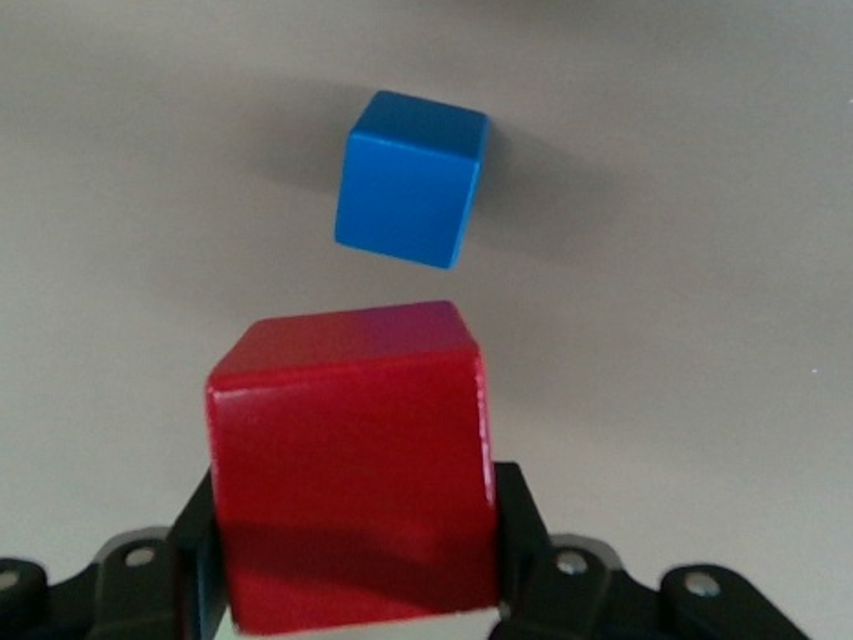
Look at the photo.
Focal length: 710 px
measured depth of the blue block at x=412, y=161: 25.8 centimetres.
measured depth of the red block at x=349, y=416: 12.9 centimetres.
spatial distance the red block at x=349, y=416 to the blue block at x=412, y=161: 14.3 centimetres.
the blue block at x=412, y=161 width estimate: 4.8 centimetres.
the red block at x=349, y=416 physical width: 5.1 centimetres.
